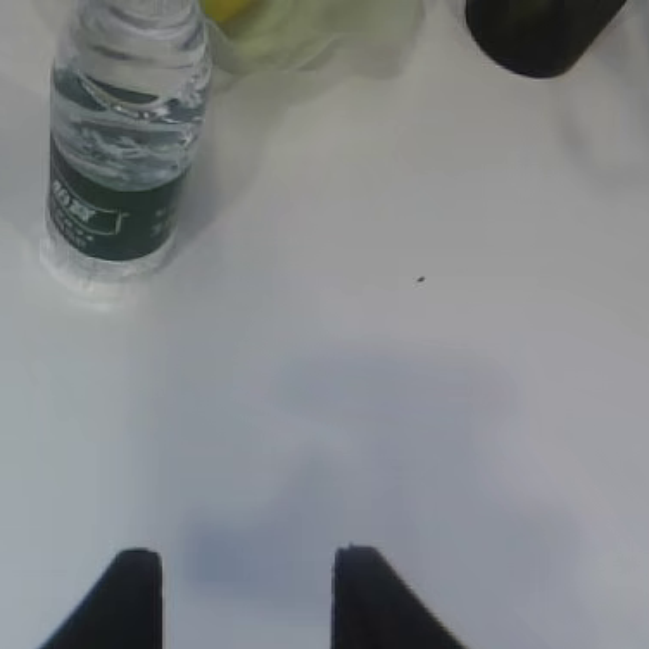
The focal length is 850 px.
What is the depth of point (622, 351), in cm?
45.7
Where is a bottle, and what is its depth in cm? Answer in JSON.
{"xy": [132, 68], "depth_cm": 28.2}
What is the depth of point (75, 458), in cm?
36.6
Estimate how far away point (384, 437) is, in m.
0.405
